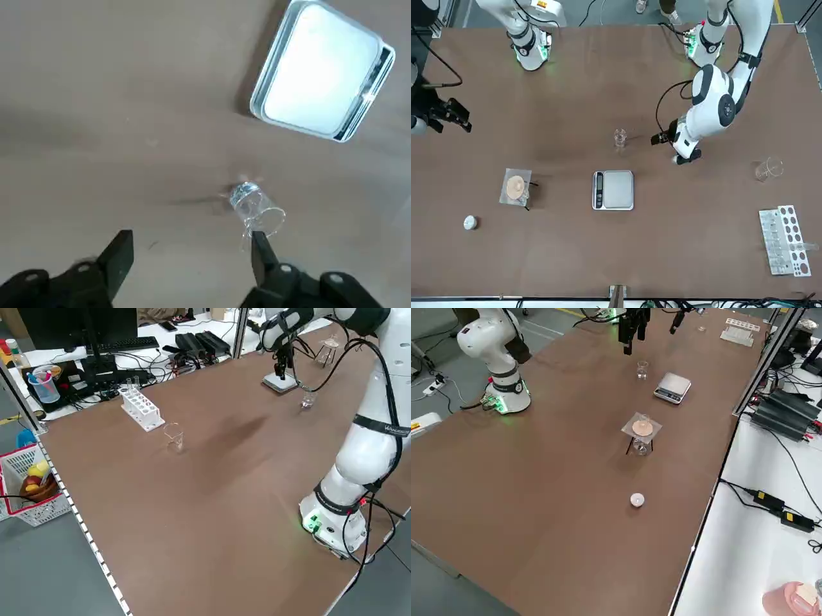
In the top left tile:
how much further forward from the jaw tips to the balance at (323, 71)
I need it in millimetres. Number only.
176
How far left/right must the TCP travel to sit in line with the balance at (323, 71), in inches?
6.0 right
